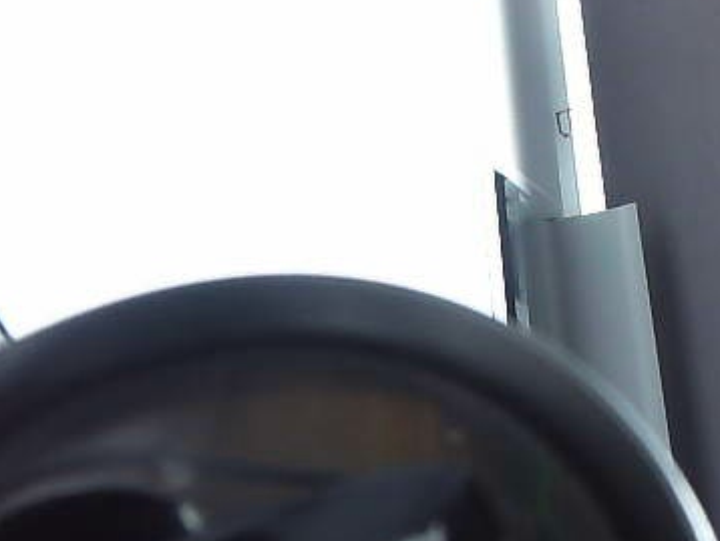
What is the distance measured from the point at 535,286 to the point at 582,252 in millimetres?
51

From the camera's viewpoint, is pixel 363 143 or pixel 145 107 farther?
pixel 363 143

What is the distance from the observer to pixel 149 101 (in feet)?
0.998

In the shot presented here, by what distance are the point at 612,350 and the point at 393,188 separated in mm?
194

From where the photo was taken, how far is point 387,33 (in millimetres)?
459

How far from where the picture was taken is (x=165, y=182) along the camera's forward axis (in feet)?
0.985

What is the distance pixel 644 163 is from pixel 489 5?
0.465ft

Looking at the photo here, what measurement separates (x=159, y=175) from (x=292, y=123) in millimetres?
84

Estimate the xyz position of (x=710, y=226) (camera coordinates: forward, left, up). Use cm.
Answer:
(55.2, -21.6, 2.8)

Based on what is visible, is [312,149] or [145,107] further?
[312,149]

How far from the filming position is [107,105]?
28.9cm

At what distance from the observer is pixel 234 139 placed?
0.335 m

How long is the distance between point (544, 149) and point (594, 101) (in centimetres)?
5.8

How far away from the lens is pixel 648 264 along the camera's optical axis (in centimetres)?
57.1

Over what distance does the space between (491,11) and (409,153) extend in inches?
7.40

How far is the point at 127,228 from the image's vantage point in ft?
0.924

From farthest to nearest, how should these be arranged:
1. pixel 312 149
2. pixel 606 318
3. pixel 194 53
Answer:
pixel 606 318 → pixel 312 149 → pixel 194 53

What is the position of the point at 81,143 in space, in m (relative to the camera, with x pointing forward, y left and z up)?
(0.276, 0.079, 0.036)

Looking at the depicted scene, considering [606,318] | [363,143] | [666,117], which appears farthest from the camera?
[666,117]

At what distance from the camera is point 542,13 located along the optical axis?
67.6 centimetres

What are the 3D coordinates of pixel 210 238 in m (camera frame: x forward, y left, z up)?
(0.310, 0.049, 0.010)

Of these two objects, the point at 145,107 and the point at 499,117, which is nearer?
the point at 145,107

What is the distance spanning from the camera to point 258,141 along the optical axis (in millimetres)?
346
